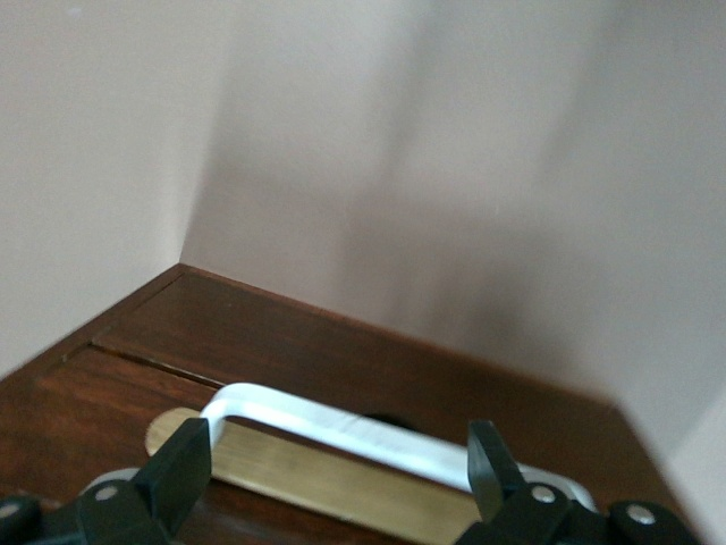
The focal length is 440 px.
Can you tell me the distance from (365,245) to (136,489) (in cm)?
21.6

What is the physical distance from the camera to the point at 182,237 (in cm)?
32.0

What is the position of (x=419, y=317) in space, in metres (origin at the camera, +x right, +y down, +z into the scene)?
(0.038, 0.029, 0.320)

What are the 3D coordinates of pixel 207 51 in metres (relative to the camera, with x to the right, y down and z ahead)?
(-0.099, -0.139, 0.270)

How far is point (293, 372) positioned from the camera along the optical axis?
0.250 meters

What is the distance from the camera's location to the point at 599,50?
0.243 m

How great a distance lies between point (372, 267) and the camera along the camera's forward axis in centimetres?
31.0

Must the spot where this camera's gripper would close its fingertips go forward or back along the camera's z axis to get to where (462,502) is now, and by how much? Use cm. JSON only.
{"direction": "forward", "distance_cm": 3.1}

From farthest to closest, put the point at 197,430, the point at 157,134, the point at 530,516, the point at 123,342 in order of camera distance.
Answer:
the point at 157,134 > the point at 123,342 > the point at 197,430 > the point at 530,516

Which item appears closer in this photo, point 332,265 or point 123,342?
point 123,342

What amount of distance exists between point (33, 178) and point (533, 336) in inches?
14.99

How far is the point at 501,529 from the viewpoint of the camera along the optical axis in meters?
0.086

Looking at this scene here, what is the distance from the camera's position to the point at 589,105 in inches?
10.02

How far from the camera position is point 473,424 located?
145 mm

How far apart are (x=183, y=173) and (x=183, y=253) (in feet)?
0.197

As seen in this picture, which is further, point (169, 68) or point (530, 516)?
point (169, 68)

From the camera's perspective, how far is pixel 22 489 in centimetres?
15.1

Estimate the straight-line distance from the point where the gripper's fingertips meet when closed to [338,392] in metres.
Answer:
0.082

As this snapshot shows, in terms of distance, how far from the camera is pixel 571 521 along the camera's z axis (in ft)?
0.323

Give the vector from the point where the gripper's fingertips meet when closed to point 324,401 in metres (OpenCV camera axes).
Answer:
(-0.012, 0.004, 0.072)

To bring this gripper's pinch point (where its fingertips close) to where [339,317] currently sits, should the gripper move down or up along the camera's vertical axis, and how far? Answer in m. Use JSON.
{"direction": "up", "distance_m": 0.033}

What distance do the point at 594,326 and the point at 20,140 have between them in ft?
1.393

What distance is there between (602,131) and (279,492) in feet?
0.852

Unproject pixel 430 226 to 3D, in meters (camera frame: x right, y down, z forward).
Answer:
(0.043, -0.034, 0.294)

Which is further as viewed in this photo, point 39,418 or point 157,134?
point 157,134

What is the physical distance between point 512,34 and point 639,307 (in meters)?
0.194

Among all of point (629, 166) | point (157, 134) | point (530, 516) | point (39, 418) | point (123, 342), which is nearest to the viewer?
point (530, 516)
